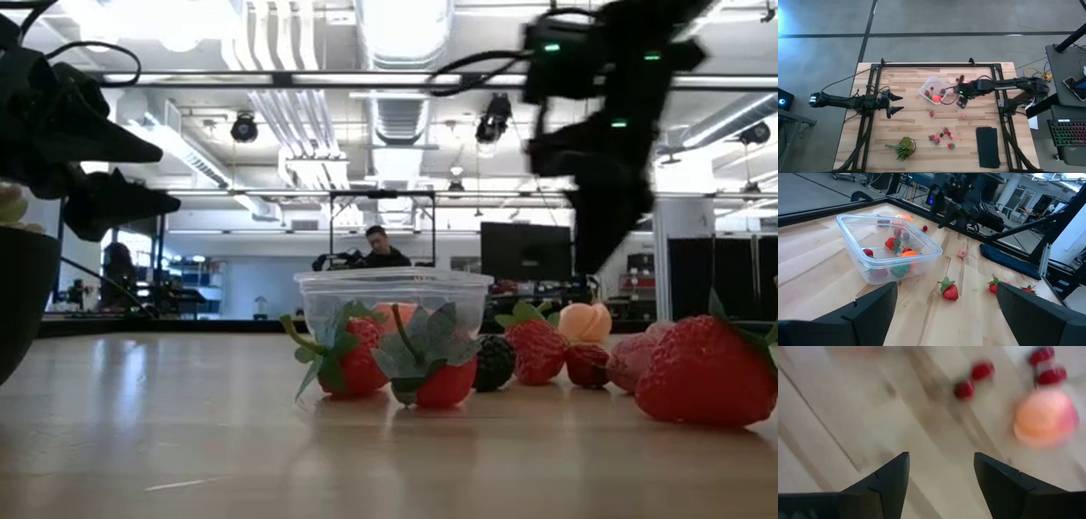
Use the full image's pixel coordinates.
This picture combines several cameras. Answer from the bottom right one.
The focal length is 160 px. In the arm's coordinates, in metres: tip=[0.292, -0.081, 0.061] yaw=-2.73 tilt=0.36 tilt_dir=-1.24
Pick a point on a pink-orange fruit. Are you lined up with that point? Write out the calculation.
Pink-orange fruit: at (1046, 417)
Spot straight below the gripper: (938, 448)
Gap right in the image ≈ 0.101 m
Gap up in the image ≈ 0.032 m
Image right, in the arm's axes = (cos(yaw), sin(yaw)) = (cos(-2.73), sin(-2.73)) = (-0.916, -0.400)
Image up, in the arm's axes = (-sin(yaw), cos(yaw)) = (0.400, -0.916)
Move = gap right * image right + gap up * image up = 0.101 * (-0.916, -0.400) + 0.032 * (0.400, -0.916) = (-0.080, -0.070) m
Goal = tip + move = (0.292, -0.081) + (-0.080, -0.070) = (0.212, -0.151) m
Length of the move = sqrt((-0.080)^2 + (-0.070)^2) = 0.106 m
Lined up (within 0.02 m)? 0.106 >= 0.02, so no
